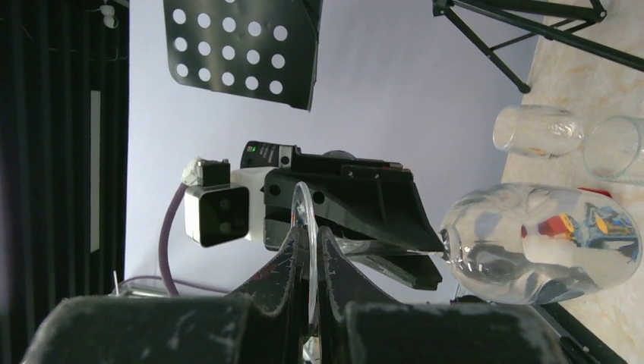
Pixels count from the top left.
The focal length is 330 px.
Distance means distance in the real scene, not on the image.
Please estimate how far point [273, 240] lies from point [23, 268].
Estimated: 233.9 cm.
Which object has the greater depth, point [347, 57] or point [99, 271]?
Point [99, 271].
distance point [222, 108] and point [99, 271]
235.1 cm
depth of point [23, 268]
Its depth is about 183.0 cm.
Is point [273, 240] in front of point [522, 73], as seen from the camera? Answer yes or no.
Yes.
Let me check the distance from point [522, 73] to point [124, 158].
That's roughly 272.7 cm.
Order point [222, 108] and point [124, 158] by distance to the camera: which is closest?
Point [222, 108], I think.
